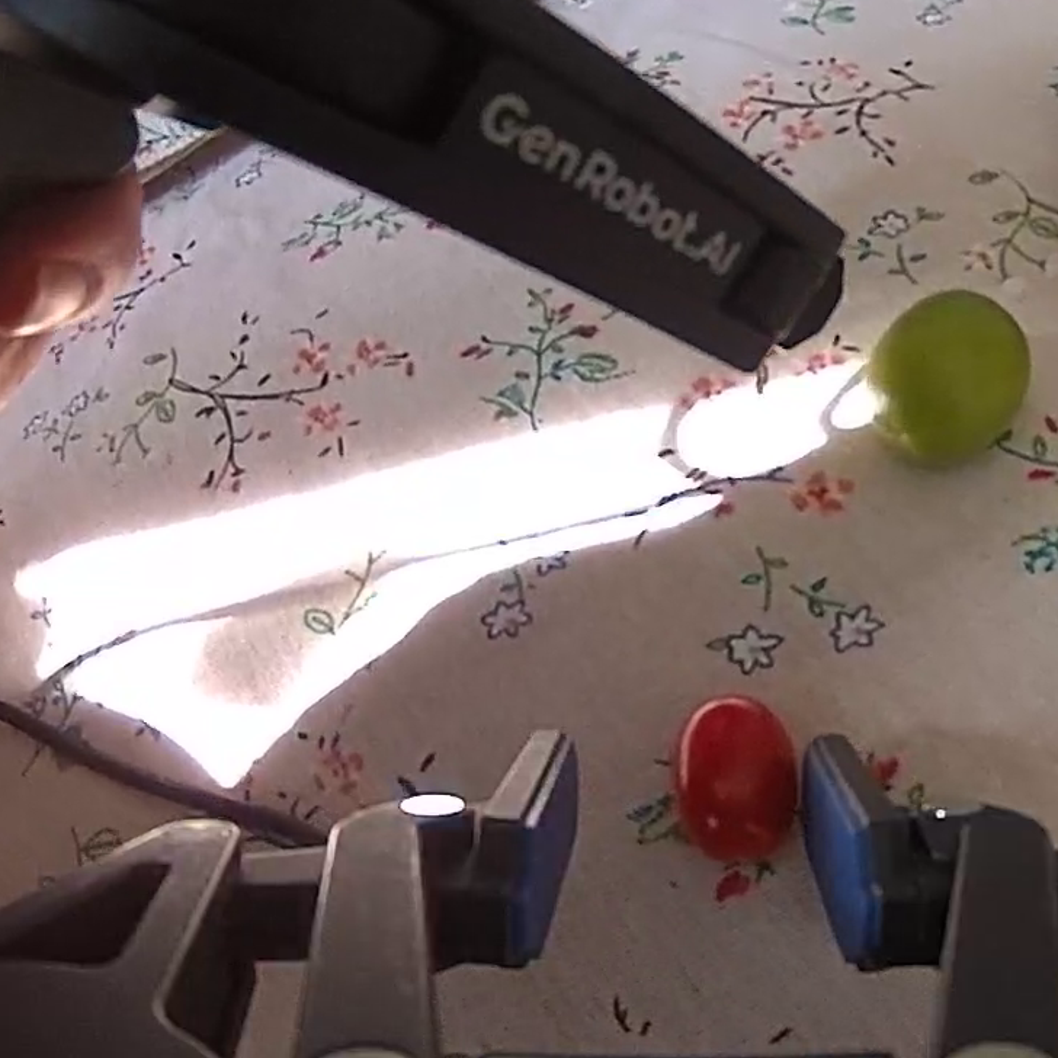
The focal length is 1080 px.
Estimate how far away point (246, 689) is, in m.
0.208
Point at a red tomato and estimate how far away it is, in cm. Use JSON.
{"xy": [736, 779], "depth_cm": 16.0}
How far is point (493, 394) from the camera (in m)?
0.241
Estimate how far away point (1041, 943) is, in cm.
7.1
